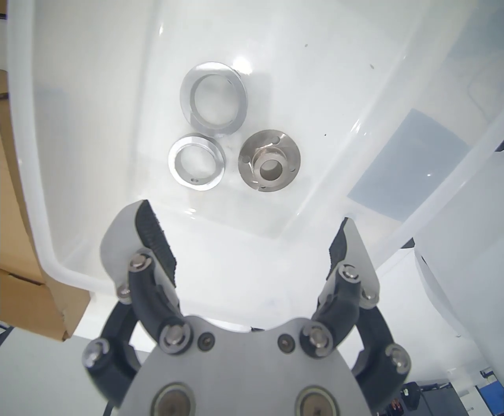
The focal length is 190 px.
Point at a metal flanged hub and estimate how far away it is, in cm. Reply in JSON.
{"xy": [270, 156], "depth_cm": 14.9}
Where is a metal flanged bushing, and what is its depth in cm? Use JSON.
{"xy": [205, 69], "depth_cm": 12.6}
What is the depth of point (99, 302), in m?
0.30
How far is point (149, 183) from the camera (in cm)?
18.6
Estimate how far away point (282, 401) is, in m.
0.04
